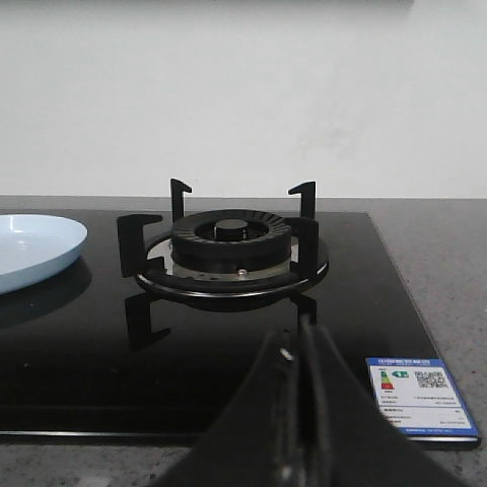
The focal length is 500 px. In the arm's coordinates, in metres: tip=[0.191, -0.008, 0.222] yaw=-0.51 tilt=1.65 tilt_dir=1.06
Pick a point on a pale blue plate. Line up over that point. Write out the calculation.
Pale blue plate: pixel (12, 253)
Spot straight below the gripper: below the picture
Gap right in the picture: about -0.266 m
Gap up in the picture: about 0.339 m
Picture right, in the arm's axes = (cos(yaw), sin(yaw)) = (cos(-0.51), sin(-0.51)) = (0.873, -0.488)
Picture up, in the arm's axes = (-sin(yaw), cos(yaw)) = (0.488, 0.873)
Move = gap right * picture right + gap up * picture up = -0.266 * (0.873, -0.488) + 0.339 * (0.488, 0.873) = (-0.067, 0.426) m
Goal = tip + move = (0.191, -0.008) + (-0.067, 0.426) = (0.124, 0.418) m
Distance to move = sqrt((-0.067)^2 + 0.426^2) = 0.431 m
Lined up already (within 0.02 m)? 0.431 >= 0.02, so no
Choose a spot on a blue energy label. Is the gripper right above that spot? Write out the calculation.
Blue energy label: pixel (418, 390)
Spot straight below the gripper: below the picture
Gap right in the picture: about 0.062 m
Gap up in the picture: about 0.135 m
Picture right, in the arm's axes = (cos(yaw), sin(yaw)) = (cos(-0.51), sin(-0.51)) = (0.873, -0.488)
Picture up, in the arm's axes = (-sin(yaw), cos(yaw)) = (0.488, 0.873)
Move = gap right * picture right + gap up * picture up = 0.062 * (0.873, -0.488) + 0.135 * (0.488, 0.873) = (0.120, 0.088) m
Goal = tip + move = (0.191, -0.008) + (0.120, 0.088) = (0.311, 0.080) m
Distance to move = sqrt(0.120^2 + 0.088^2) = 0.149 m
Lined up (within 0.02 m)? 0.149 >= 0.02, so no
